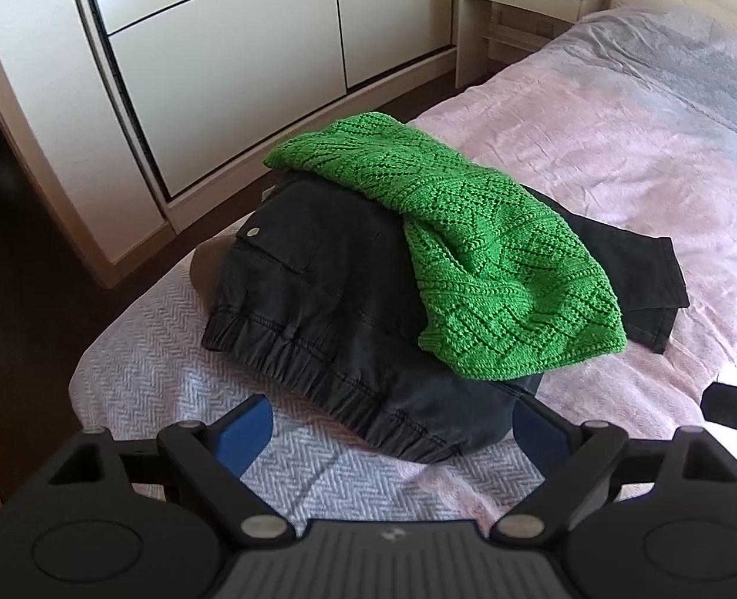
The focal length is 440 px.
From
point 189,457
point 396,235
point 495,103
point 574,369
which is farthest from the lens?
point 495,103

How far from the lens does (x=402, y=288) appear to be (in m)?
0.400

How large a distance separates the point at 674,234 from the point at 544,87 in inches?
19.18

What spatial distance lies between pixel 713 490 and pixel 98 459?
123 mm

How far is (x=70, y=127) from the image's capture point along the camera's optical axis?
0.995 meters

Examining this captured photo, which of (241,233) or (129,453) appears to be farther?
(241,233)

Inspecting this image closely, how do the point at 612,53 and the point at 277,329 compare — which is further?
the point at 612,53

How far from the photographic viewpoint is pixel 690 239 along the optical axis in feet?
1.893

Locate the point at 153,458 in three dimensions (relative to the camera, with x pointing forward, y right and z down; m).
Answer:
(0.089, -0.050, 0.036)

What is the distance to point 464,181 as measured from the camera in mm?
427

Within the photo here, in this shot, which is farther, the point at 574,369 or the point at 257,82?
the point at 257,82

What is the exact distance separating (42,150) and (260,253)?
1.049 meters

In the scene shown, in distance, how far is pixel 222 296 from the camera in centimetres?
44.1

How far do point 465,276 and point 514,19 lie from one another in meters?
1.814

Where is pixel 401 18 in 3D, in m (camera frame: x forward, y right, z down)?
(1.611, 0.122, -1.189)

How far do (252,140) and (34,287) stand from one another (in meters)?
1.090

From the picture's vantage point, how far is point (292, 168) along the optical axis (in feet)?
1.670

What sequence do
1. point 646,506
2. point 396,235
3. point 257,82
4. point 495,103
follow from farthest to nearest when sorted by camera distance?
point 257,82
point 495,103
point 396,235
point 646,506

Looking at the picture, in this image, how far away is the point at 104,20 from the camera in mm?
871

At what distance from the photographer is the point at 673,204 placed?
62.4cm

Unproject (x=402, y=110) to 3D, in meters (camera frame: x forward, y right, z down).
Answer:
(1.805, 0.139, -0.820)

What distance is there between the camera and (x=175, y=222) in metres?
1.456

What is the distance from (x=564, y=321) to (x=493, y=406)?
10.1 centimetres
